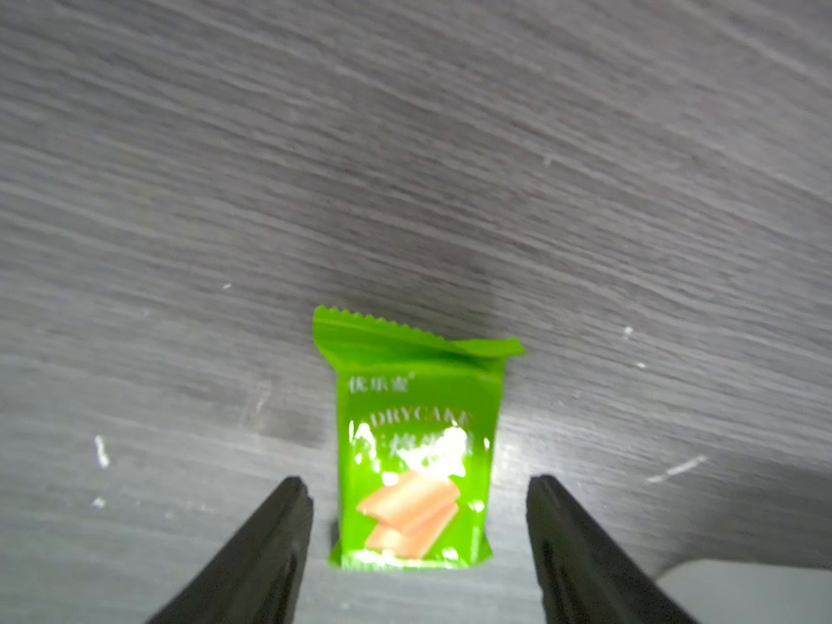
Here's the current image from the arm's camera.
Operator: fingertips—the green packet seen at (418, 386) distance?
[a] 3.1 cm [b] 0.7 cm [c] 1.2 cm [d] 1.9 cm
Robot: a
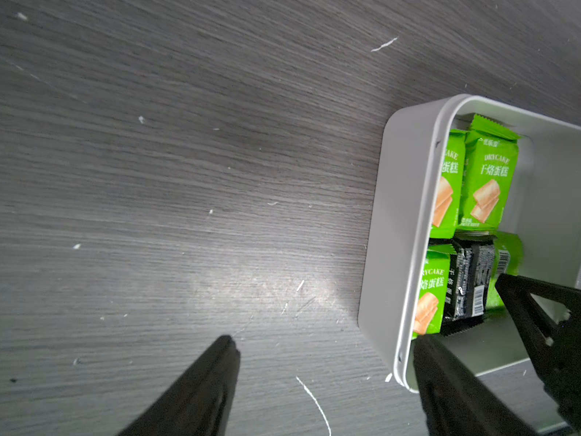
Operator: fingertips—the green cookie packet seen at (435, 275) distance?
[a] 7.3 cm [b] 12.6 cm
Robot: b
